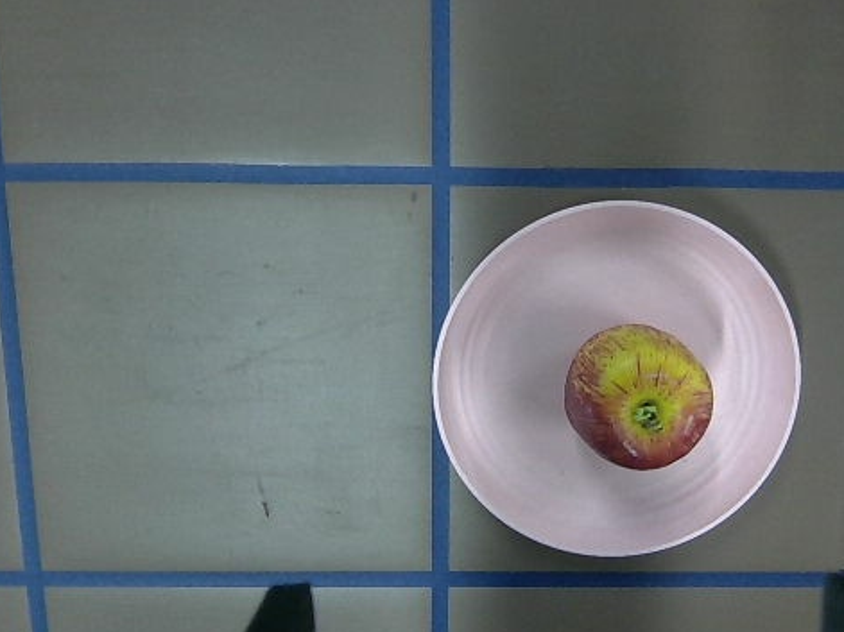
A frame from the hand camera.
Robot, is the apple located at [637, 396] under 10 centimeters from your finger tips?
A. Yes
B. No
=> B
